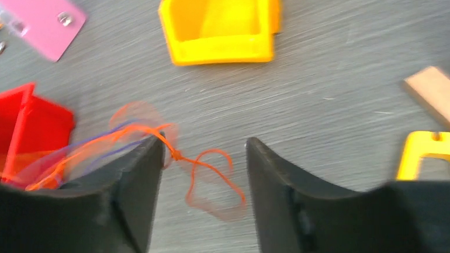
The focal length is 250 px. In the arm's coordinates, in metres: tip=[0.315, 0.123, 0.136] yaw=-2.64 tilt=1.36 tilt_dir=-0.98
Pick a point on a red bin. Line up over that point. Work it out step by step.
Red bin: at (17, 125)
Going straight down, the gripper lands at: (255, 180)
Gap right in the image ≈ -0.262 m
Gap up in the image ≈ 0.067 m
Image right, in the arm's axes = (cos(yaw), sin(yaw)) = (cos(-2.64), sin(-2.64)) = (-0.877, -0.481)
Image up, in the arm's axes = (-sin(yaw), cos(yaw)) = (0.481, -0.877)
Move = gap right × image right + gap up × image up = -0.262 × (-0.877, -0.481) + 0.067 × (0.481, -0.877) = (0.262, 0.067) m
Target = tip + move = (0.315, 0.123) + (0.262, 0.067) = (0.577, 0.190) m
Distance to move = √(0.262² + 0.067²) = 0.270 m
Lined up already (within 0.02 m)? 0.270 ≥ 0.02, so no
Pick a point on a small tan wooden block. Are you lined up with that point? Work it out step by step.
Small tan wooden block: at (431, 86)
Going straight down, the gripper lands at: (255, 180)
Gap right in the image ≈ 0.160 m
Gap up in the image ≈ 0.063 m
Image right, in the arm's axes = (cos(yaw), sin(yaw)) = (cos(-2.64), sin(-2.64)) = (-0.877, -0.481)
Image up, in the arm's axes = (-sin(yaw), cos(yaw)) = (0.481, -0.877)
Move = gap right × image right + gap up × image up = 0.160 × (-0.877, -0.481) + 0.063 × (0.481, -0.877) = (-0.110, -0.132) m
Target = tip + move = (0.315, 0.123) + (-0.110, -0.132) = (0.205, -0.009) m
Distance to move = √((-0.110)² + (-0.132)²) = 0.172 m
Lined up (within 0.02 m)? 0.172 ≥ 0.02, so no
